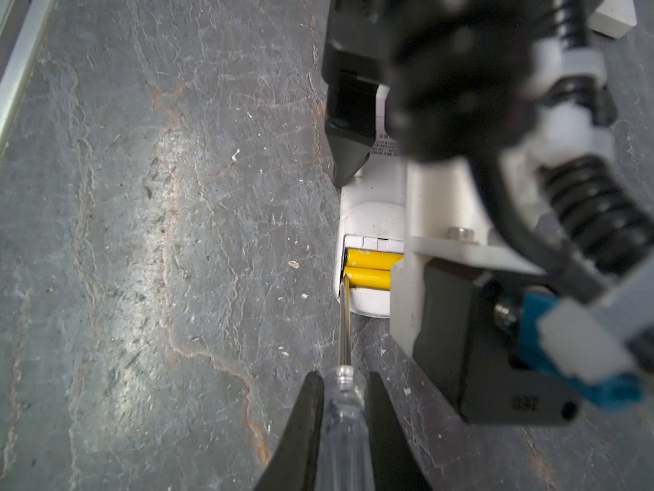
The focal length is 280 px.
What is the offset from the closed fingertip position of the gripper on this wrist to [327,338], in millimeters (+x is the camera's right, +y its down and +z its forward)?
(-4, 6, 73)

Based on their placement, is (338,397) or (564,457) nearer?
(338,397)

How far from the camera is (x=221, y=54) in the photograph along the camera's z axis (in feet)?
0.62

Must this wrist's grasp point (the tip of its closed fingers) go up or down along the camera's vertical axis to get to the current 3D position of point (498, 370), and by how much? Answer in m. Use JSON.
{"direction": "up", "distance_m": 0.023}

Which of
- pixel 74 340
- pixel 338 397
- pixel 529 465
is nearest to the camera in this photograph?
pixel 338 397

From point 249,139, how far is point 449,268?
6.22 inches

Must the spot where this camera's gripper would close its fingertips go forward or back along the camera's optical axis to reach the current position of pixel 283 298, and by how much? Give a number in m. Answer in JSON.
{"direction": "forward", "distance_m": 0.072}

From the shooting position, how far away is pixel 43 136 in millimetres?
162

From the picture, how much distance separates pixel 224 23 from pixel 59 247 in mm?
167

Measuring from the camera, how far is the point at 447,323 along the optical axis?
6.3 centimetres

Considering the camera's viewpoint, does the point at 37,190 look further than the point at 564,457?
No

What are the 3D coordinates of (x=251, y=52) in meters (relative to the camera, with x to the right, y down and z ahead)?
(-0.053, -0.128, 0.193)

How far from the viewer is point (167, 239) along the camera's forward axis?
0.16 m

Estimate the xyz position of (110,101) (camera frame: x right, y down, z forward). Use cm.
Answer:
(-13.0, -8.1, 17.2)

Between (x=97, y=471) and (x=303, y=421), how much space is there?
0.463 ft

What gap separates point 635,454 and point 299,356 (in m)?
0.25

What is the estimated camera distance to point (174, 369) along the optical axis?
0.504ft

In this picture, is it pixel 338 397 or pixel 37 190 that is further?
pixel 37 190

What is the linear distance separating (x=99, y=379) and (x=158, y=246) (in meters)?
0.07

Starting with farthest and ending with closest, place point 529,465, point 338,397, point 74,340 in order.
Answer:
1. point 529,465
2. point 74,340
3. point 338,397

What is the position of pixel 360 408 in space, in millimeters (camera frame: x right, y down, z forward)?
(10, 42, 77)

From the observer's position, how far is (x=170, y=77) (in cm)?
18.0

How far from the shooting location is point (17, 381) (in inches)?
5.61

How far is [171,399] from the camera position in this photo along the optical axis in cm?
15.1

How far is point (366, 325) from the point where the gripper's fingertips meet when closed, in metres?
0.08

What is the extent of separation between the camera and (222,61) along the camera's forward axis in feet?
0.62

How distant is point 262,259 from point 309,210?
0.04m
